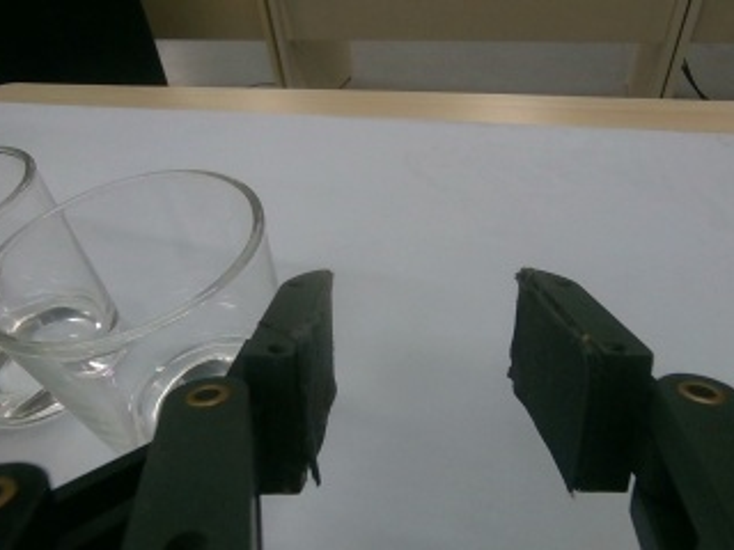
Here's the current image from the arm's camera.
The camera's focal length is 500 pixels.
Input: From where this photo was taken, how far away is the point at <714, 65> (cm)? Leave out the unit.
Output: 186.7
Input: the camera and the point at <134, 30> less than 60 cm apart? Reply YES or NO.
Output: NO.
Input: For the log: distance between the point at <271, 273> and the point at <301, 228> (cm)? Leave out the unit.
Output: 14.4
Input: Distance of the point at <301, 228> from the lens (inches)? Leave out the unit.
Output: 10.8
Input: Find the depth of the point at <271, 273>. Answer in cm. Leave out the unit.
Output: 13.4
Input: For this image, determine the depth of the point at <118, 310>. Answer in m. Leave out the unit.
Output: 0.173
